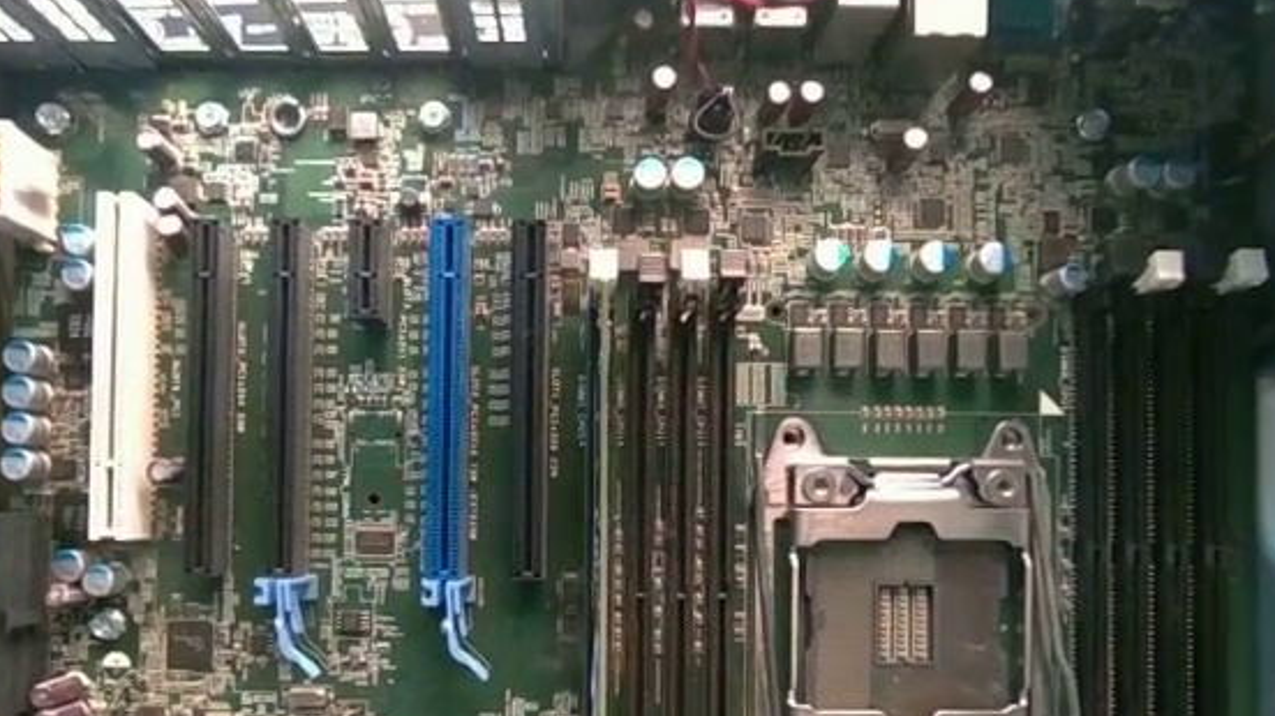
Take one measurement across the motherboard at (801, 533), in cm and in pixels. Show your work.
Real span ≈ 30.6 cm
Endpoints: (59, 537), (1244, 531)
Apparent span = √((1244 - 59)² + (537 - 531)²) = 1185 px
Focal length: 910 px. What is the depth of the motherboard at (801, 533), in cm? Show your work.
Depth = focal length × real span / apparent span = 910 × 30.6 / 1185 = 23.5 cm
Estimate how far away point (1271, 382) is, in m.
0.231
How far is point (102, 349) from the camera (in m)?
0.223
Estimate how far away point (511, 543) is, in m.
0.234
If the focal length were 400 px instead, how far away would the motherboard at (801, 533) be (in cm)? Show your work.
Depth = focal length × real span / apparent span = 400 × 30.6 / 1185 = 10.3 cm
